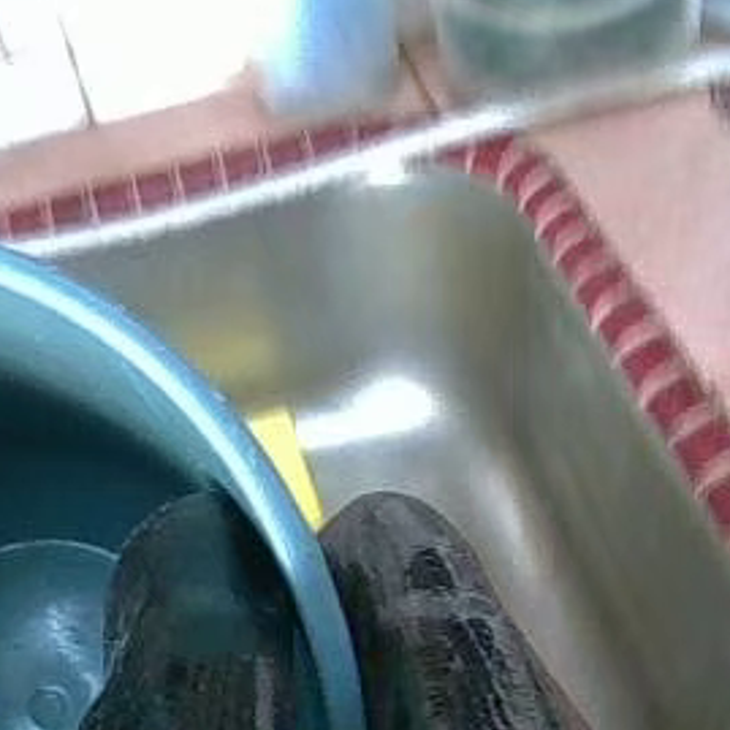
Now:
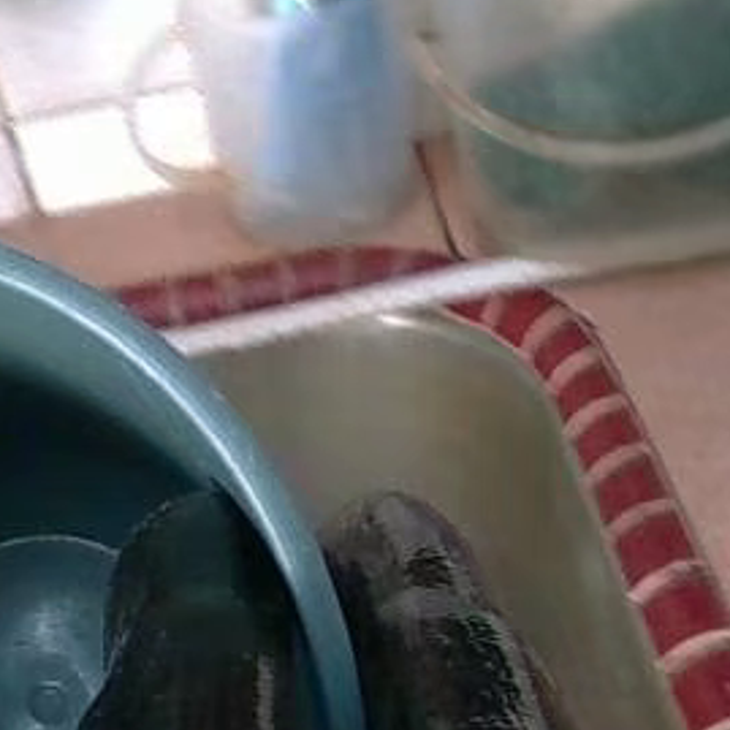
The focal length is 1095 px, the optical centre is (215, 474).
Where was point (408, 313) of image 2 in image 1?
[405, 163]
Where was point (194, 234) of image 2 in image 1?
[227, 123]
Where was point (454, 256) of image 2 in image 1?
[438, 118]
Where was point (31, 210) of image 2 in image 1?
[87, 120]
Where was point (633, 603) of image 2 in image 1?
[593, 325]
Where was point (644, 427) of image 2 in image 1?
[591, 215]
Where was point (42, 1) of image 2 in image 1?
out of view
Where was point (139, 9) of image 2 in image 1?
out of view
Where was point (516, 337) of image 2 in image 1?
[491, 172]
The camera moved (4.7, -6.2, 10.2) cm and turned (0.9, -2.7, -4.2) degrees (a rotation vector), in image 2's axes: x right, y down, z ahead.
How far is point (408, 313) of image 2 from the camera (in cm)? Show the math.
Same point in image 1: (405, 163)
Lens distortion: small
Corrected for the turn = (405, 163) rotated by (-0.9, 2.7, 4.2) degrees = (480, 195)
Disparity in y = 195 - 313 = -118 px
Pixels from centre = 195 - 474 = -279 px
Depth = (focal length * move down - pixels from centre * move ahead) / disparity = (1095 * (-6.2) - (-279) * 10.2) / (-118) = (-6789 - (-2845.8)) / (-118) = -3943.2 / (-118) = 33.4 cm
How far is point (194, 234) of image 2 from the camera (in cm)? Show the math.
Same point in image 1: (227, 123)
Lens distortion: small
Corrected for the turn = (227, 123) rotated by (-0.9, 2.7, 4.2) degrees = (303, 145)
Disparity in x = 303 - 194 = 109 px
Pixels from centre = 303 - 215 = 88 px
Depth = (focal length * move right - pixels from centre * move ahead) / disparity = (1095 * 4.7 - 88 * 10.2) / 109 = (5146.5 - 897.6) / 109 = 4248.9 / 109 = 39.0 cm
